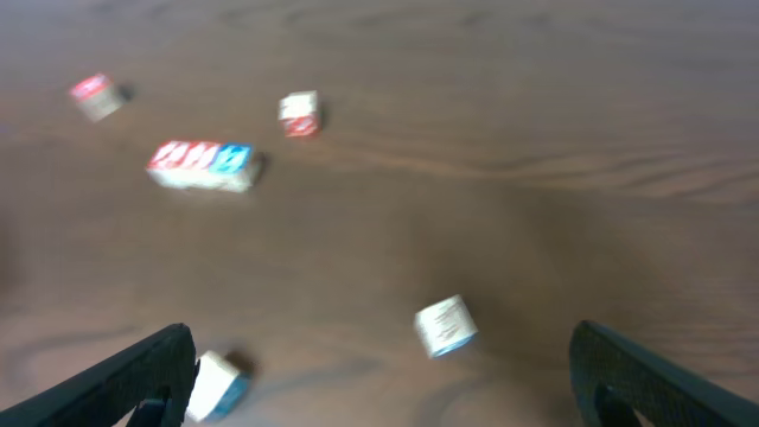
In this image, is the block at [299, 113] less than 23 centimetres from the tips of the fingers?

no

